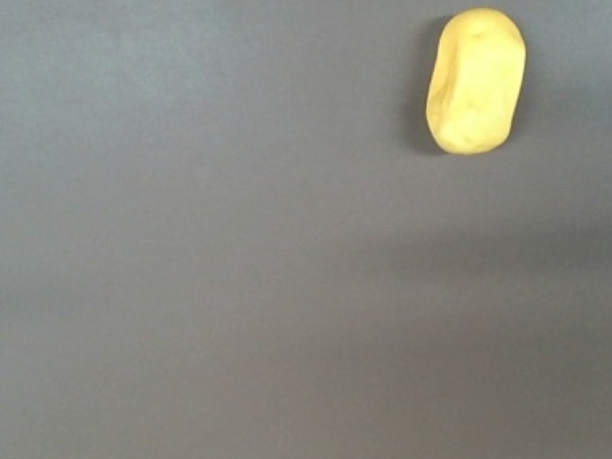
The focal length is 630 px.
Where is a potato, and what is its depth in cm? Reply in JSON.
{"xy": [480, 61], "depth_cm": 37.8}
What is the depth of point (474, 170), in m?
0.448
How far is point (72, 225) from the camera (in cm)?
46.4
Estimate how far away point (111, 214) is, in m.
0.461
